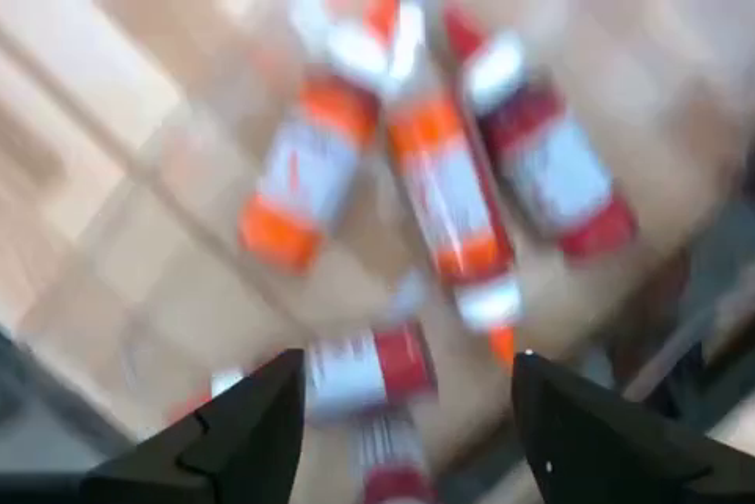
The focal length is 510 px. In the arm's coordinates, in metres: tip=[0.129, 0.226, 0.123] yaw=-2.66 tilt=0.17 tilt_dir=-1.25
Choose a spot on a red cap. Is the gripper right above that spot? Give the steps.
Red cap: at (465, 38)
Where the gripper would land: (378, 267)
Error right in the image: about 0.034 m
Error up in the image: about 0.097 m
Image right, in the arm's axes = (cos(yaw), sin(yaw)) = (cos(-2.66), sin(-2.66)) = (-0.886, -0.463)
Image up, in the arm's axes = (-sin(yaw), cos(yaw)) = (0.463, -0.886)
Move = error right * image right + error up * image up = 0.034 * (-0.886, -0.463) + 0.097 * (0.463, -0.886) = (0.015, -0.102) m
Goal = tip + move = (0.129, 0.226) + (0.015, -0.102) = (0.144, 0.124) m
Length of the move = sqrt(0.015^2 + (-0.102)^2) = 0.103 m
Lined up (within 0.02 m)? 0.103 >= 0.02, so no
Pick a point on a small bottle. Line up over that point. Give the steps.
Small bottle: at (444, 171)
Where the gripper would land: (378, 267)
Error right in the image: about 0.024 m
Error up in the image: about 0.044 m
Image right, in the arm's axes = (cos(yaw), sin(yaw)) = (cos(-2.66), sin(-2.66)) = (-0.886, -0.463)
Image up, in the arm's axes = (-sin(yaw), cos(yaw)) = (0.463, -0.886)
Move = error right * image right + error up * image up = 0.024 * (-0.886, -0.463) + 0.044 * (0.463, -0.886) = (-0.001, -0.050) m
Goal = tip + move = (0.129, 0.226) + (-0.001, -0.050) = (0.128, 0.176) m
Length of the move = sqrt((-0.001)^2 + (-0.050)^2) = 0.050 m
Lined up already (within 0.02 m)? 0.050 >= 0.02, so no
